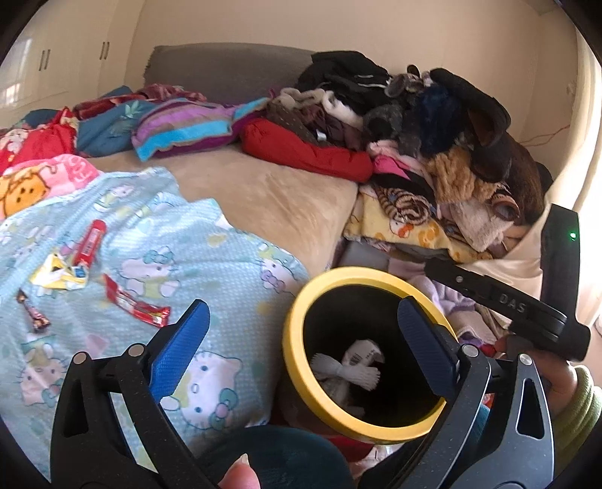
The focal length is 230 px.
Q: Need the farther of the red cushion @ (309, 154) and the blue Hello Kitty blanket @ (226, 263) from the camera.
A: red cushion
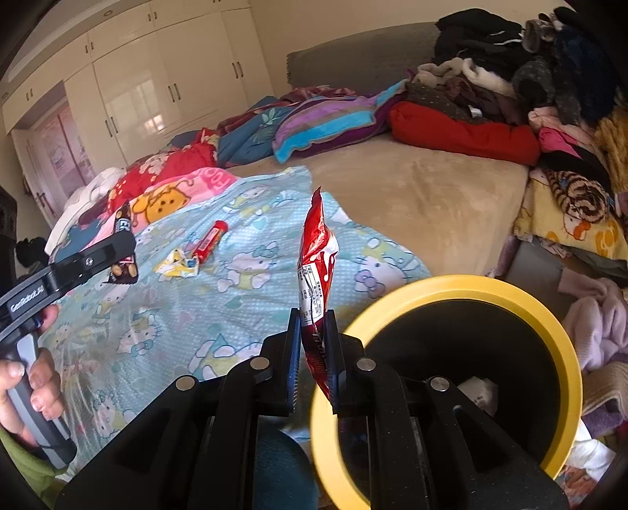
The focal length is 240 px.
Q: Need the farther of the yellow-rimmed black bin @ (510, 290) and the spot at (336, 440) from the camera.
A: yellow-rimmed black bin @ (510, 290)
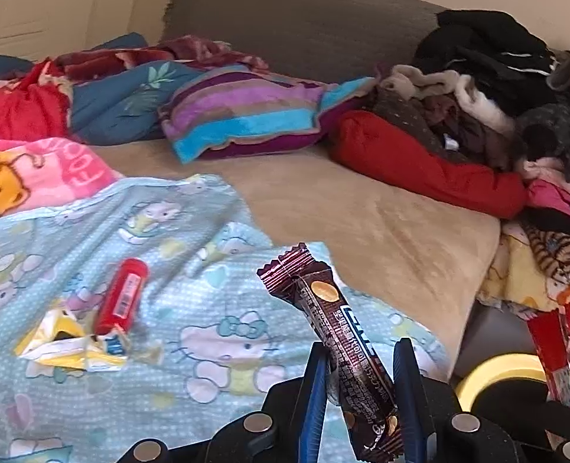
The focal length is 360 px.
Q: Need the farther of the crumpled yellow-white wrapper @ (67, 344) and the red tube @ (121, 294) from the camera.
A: red tube
